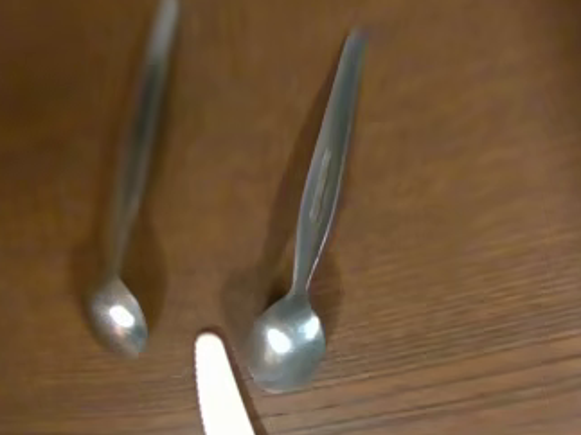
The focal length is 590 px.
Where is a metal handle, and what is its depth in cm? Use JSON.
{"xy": [324, 173], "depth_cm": 20.6}
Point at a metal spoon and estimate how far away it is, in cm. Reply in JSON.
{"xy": [114, 306], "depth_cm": 23.3}
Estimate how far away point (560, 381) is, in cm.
20.3
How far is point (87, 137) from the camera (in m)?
0.224
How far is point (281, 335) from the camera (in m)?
0.210
